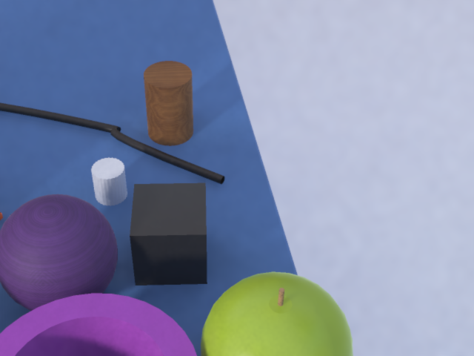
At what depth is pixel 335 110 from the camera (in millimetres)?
2075

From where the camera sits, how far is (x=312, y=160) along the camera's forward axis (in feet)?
6.27

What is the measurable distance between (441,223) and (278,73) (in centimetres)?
73.0

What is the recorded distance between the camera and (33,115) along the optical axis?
0.55 m

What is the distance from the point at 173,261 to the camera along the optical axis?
42.0 cm

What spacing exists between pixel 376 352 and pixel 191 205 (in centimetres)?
114.4

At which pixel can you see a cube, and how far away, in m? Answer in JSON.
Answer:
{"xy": [169, 233], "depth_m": 0.406}

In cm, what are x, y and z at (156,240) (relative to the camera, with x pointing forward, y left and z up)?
(40.7, 4.5, -3.5)

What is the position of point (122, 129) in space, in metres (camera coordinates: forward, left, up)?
(0.543, 0.085, 0.036)

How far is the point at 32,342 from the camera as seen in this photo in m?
0.35

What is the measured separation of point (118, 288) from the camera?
430 millimetres

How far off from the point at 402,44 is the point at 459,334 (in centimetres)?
113.2

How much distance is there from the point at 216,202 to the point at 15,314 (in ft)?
0.48

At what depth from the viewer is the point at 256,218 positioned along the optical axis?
1.562 feet

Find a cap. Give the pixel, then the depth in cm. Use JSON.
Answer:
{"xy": [109, 181], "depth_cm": 46.8}

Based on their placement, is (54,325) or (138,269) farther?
(138,269)

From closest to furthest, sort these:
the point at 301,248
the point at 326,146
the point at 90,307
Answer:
1. the point at 90,307
2. the point at 301,248
3. the point at 326,146

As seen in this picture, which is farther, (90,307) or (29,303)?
(29,303)

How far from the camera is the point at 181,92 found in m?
0.50
